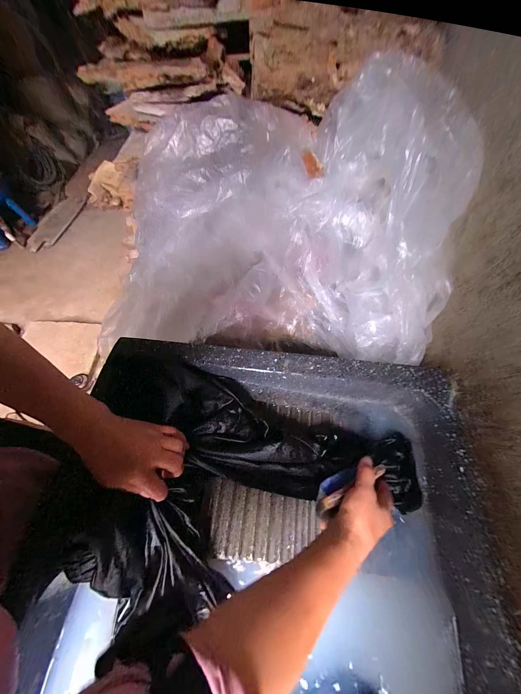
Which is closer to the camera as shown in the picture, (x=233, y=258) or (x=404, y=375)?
(x=404, y=375)

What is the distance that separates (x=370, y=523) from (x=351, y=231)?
0.472 meters

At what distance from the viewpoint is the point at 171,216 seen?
443 millimetres

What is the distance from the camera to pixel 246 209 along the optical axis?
1.475ft

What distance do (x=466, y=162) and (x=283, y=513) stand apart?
1.993 feet

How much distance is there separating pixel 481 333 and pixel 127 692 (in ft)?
1.706

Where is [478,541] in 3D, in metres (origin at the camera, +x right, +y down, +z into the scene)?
(0.281, 0.251, 0.300)

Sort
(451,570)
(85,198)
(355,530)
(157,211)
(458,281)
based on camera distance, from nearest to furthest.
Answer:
(355,530) < (451,570) < (458,281) < (157,211) < (85,198)

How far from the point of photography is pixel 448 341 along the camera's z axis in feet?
1.378

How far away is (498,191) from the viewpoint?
340mm

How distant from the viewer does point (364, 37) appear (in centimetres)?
46.5

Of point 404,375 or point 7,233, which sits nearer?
point 404,375

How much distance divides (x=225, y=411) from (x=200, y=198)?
399mm

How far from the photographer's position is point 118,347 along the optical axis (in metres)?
0.399

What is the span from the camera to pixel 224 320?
48.4 cm

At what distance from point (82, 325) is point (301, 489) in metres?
1.556

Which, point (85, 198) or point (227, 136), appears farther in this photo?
point (85, 198)

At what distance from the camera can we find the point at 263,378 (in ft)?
1.341

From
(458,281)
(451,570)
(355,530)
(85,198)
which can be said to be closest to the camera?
(355,530)

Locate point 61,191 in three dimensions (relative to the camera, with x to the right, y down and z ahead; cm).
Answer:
(-164.0, -128.2, 191.8)

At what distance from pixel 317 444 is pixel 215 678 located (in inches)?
10.06

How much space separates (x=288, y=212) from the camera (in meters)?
0.428

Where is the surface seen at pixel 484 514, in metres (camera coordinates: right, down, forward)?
(0.291, 0.218, 0.303)
